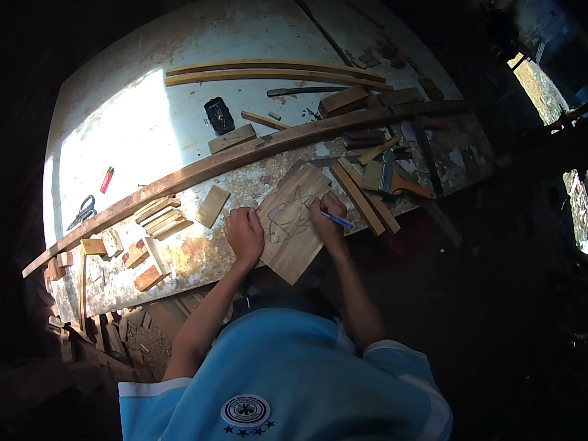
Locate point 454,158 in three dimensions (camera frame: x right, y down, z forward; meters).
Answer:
(0.514, -0.204, 0.572)

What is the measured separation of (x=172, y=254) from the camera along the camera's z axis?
1.640ft

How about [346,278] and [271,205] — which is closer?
[346,278]

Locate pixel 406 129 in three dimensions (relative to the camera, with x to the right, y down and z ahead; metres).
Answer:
(0.328, -0.266, 0.562)

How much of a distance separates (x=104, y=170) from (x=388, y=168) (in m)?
0.84

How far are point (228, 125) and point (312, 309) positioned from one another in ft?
3.38

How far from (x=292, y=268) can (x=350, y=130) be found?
36.5 centimetres

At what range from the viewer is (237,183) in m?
0.52

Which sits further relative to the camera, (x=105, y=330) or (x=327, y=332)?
(x=105, y=330)

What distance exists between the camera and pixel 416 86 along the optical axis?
597 mm

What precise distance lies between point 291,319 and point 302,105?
0.53 metres

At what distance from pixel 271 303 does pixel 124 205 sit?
39.70 inches

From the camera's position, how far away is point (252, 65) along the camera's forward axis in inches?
21.71

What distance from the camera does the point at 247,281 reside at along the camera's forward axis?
1.27 m

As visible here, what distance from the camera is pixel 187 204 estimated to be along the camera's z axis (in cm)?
51.7

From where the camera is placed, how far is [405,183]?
477 millimetres

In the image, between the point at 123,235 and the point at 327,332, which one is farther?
the point at 123,235

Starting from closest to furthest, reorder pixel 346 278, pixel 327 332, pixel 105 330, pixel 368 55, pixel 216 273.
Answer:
1. pixel 327 332
2. pixel 346 278
3. pixel 216 273
4. pixel 368 55
5. pixel 105 330

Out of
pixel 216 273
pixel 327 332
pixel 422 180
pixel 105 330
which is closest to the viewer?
pixel 327 332

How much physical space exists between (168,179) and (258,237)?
26.0 cm

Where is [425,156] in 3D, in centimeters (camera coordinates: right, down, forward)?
(37.4, -18.3, 54.5)

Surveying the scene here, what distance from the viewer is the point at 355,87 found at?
50.7 centimetres

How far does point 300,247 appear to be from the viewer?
1.585 ft
